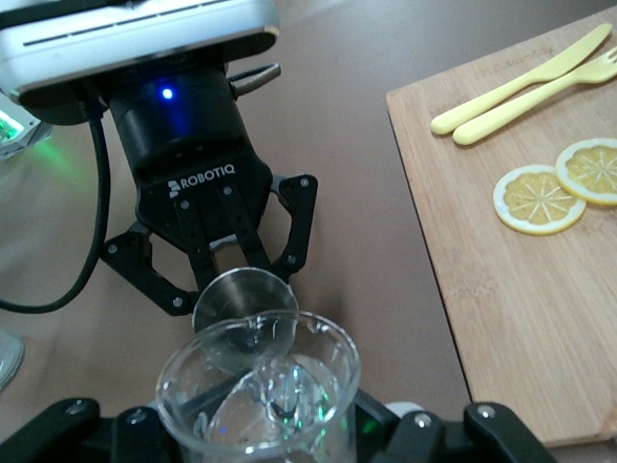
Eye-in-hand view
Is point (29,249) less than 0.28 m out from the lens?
nope
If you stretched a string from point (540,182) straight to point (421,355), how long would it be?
about 0.149 m
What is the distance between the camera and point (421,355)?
about 0.270 m
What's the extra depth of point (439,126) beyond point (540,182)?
about 0.064 m
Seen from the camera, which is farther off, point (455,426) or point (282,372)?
point (282,372)
